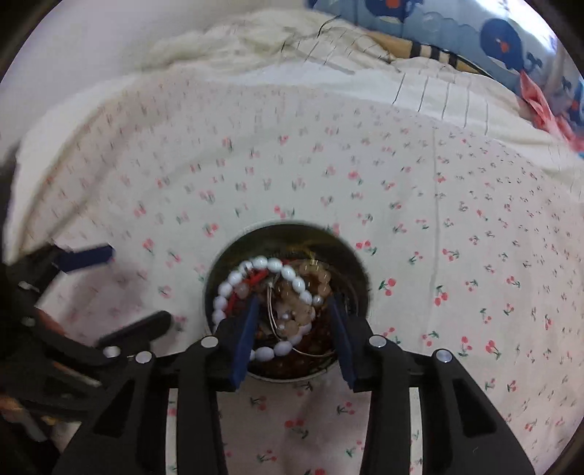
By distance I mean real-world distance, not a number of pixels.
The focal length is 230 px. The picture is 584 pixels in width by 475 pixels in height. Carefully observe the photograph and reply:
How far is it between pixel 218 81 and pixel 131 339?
598mm

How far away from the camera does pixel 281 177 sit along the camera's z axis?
22.5 cm

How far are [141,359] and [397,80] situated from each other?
1.938 feet

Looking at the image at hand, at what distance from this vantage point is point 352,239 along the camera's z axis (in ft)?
0.602

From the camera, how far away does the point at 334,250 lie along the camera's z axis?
0.140m

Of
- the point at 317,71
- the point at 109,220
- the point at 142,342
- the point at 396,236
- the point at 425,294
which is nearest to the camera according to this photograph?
the point at 142,342

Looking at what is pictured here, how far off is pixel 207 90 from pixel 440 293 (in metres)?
0.576

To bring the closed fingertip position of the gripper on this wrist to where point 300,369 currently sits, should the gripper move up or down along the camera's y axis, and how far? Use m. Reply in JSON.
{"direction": "down", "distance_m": 0.029}

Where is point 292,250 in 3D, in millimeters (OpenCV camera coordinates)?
(0, 3, 151)

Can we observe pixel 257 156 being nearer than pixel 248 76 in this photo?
Yes

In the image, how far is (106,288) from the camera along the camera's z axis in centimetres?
16.9

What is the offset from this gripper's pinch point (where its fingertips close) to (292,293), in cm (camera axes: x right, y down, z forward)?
(-0.1, -0.7, 0.8)

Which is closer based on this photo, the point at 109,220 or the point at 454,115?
the point at 109,220

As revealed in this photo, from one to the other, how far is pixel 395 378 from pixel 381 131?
30.3 cm

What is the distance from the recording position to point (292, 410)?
117 mm

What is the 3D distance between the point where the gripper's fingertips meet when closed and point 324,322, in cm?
2.0

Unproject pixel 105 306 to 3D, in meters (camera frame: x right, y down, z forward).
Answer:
(-0.183, 0.059, 0.157)

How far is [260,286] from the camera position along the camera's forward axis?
13.8 centimetres

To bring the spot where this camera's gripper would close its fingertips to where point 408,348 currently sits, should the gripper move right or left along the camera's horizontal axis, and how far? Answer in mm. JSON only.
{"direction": "right", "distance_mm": 78}

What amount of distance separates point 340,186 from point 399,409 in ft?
0.664

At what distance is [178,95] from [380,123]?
1.383 feet

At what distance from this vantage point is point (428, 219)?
0.601 ft

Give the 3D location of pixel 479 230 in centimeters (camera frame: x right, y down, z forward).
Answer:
(19.2, -1.6, 17.1)

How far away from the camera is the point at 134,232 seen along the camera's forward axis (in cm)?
20.0

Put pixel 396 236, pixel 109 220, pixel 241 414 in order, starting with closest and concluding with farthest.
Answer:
1. pixel 241 414
2. pixel 396 236
3. pixel 109 220

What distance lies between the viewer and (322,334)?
0.122 metres

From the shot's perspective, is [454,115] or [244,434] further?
[454,115]
